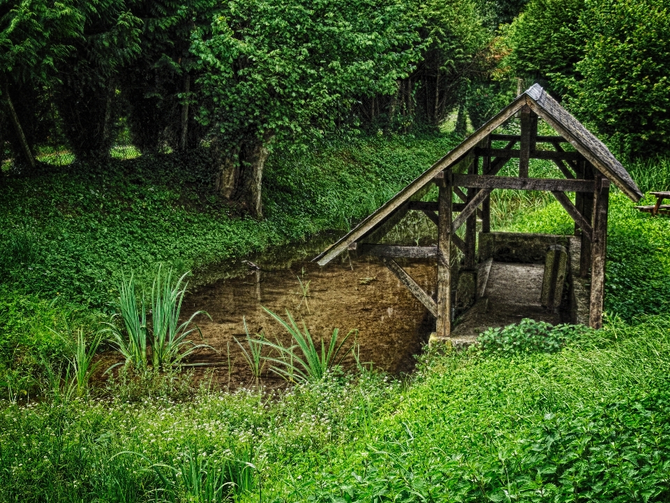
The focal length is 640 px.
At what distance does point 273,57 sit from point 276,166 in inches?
223

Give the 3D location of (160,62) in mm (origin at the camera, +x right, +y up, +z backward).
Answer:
(-4370, 4738, -16109)

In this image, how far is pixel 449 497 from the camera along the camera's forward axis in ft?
12.8

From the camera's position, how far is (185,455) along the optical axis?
570 centimetres

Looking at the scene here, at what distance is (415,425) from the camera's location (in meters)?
5.69

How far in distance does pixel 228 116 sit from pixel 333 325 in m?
7.50

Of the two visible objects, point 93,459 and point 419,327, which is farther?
point 419,327

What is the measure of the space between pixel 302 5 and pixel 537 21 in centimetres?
1344

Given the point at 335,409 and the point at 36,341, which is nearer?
the point at 335,409

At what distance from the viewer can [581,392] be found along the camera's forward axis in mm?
5543

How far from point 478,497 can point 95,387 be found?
5.98 meters

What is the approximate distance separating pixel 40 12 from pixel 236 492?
383 inches

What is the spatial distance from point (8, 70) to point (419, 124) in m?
20.2

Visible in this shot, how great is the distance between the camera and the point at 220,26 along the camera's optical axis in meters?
14.7

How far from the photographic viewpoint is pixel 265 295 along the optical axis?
42.5 ft

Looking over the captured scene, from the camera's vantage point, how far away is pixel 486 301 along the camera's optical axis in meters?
10.4

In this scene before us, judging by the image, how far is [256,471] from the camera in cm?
566

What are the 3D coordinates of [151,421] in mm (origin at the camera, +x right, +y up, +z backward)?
(-1982, -1831, -6918)

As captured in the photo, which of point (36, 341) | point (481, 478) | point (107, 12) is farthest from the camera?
point (107, 12)

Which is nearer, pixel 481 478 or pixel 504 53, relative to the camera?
pixel 481 478

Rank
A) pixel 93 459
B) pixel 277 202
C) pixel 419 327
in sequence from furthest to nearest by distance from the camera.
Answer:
pixel 277 202 > pixel 419 327 > pixel 93 459

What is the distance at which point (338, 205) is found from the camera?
19.7 meters

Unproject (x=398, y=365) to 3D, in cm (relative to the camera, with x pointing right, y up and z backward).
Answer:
(93, -167, -941)
